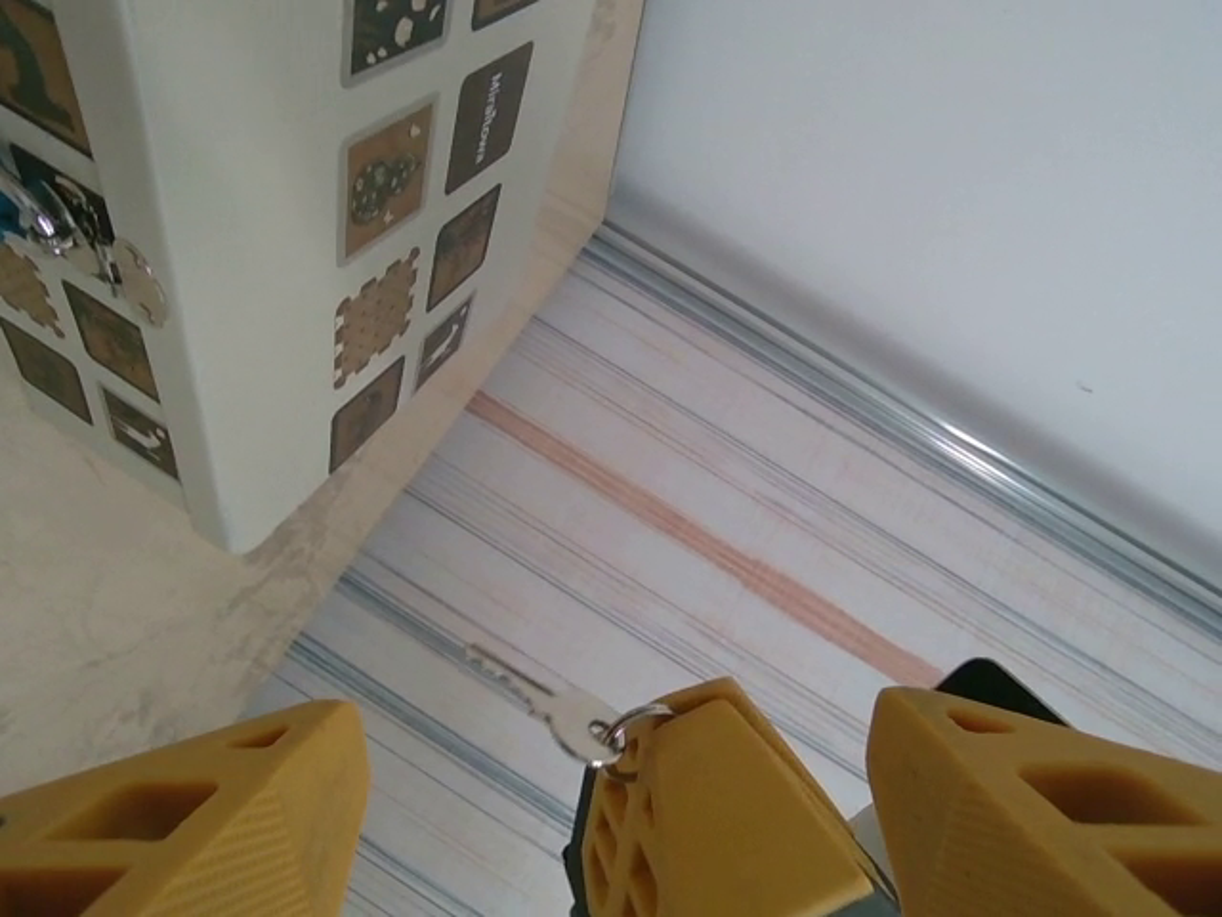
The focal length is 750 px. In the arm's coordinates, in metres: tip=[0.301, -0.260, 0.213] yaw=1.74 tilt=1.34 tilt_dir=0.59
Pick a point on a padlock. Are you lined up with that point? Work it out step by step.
Padlock: pixel (44, 207)
Spot straight below the gripper: left of the picture
Gap right in the picture: about 0.017 m
Gap up in the picture: about -0.057 m
Picture right, in the arm's axes = (cos(yaw), sin(yaw)) = (cos(1.74), sin(1.74)) = (-0.168, 0.986)
Picture up, in the arm's axes = (-sin(yaw), cos(yaw)) = (-0.986, -0.168)
Move = gap right * picture right + gap up * picture up = 0.017 * (-0.168, 0.986) + (-0.057) * (-0.986, -0.168) = (0.053, 0.026) m
Target = tip + move = (0.301, -0.260) + (0.053, 0.026) = (0.354, -0.234) m
Distance to move = sqrt(0.053^2 + 0.026^2) = 0.059 m
Lined up (within 0.02 m)? 0.059 >= 0.02, so no
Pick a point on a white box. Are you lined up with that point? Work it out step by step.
White box: pixel (249, 306)
Spot straight below the gripper: left of the picture
Gap right in the picture: about 0.019 m
Gap up in the picture: about -0.077 m
Picture right, in the arm's axes = (cos(yaw), sin(yaw)) = (cos(1.74), sin(1.74)) = (-0.168, 0.986)
Picture up, in the arm's axes = (-sin(yaw), cos(yaw)) = (-0.986, -0.168)
Move = gap right * picture right + gap up * picture up = 0.019 * (-0.168, 0.986) + (-0.077) * (-0.986, -0.168) = (0.073, 0.032) m
Target = tip + move = (0.301, -0.260) + (0.073, 0.032) = (0.374, -0.228) m
Distance to move = sqrt(0.073^2 + 0.032^2) = 0.080 m
Lined up (within 0.02 m)? 0.080 >= 0.02, so no
